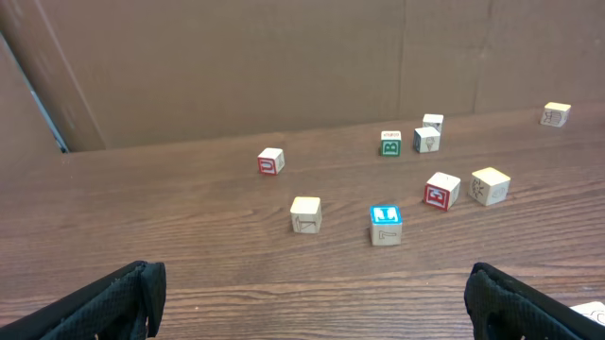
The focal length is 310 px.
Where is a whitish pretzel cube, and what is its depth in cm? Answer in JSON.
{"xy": [490, 182], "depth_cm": 35.0}
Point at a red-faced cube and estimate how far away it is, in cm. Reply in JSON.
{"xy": [441, 188], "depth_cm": 35.1}
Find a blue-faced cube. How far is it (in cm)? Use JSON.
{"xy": [388, 222], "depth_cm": 31.0}
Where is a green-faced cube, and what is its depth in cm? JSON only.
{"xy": [391, 136], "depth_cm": 47.6}
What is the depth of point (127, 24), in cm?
54.3
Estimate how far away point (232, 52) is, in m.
0.560
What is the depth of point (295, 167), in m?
0.487
